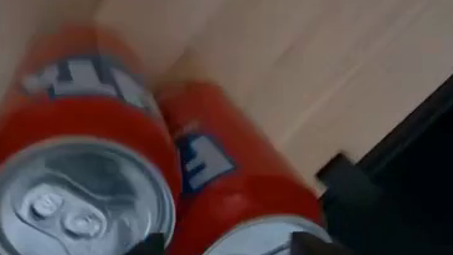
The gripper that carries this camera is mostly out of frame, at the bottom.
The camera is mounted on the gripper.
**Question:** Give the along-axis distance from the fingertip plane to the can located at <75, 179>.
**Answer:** 0.8 centimeters.

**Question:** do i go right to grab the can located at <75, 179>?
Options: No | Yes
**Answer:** No

